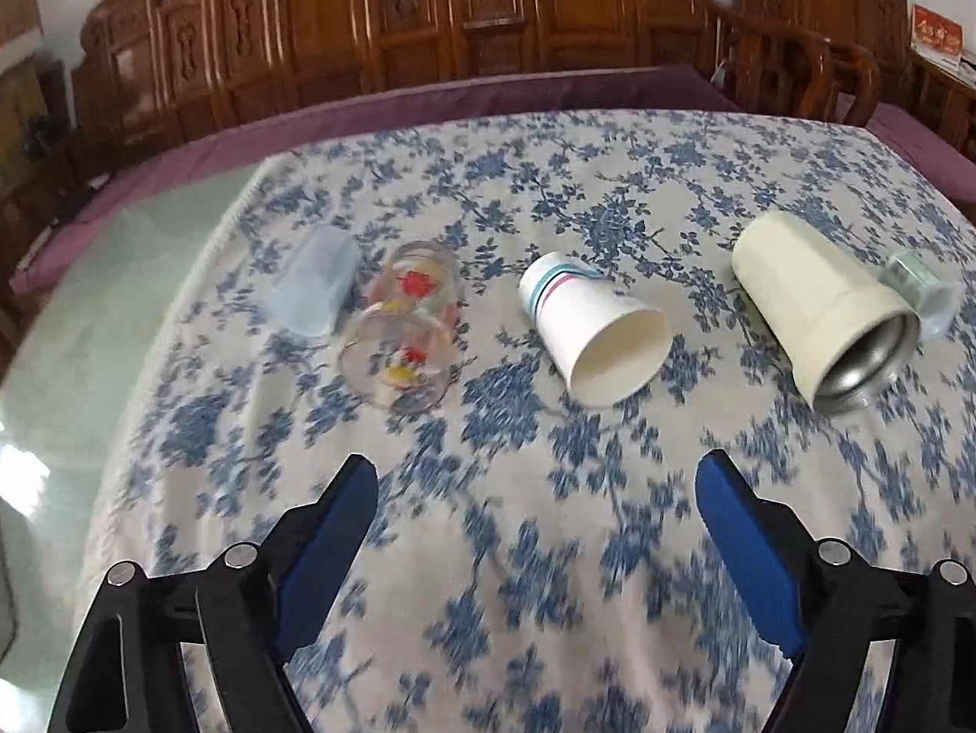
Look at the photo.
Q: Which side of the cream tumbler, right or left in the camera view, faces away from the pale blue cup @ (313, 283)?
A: right
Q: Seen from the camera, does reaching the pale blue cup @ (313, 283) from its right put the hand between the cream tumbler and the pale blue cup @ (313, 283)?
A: yes
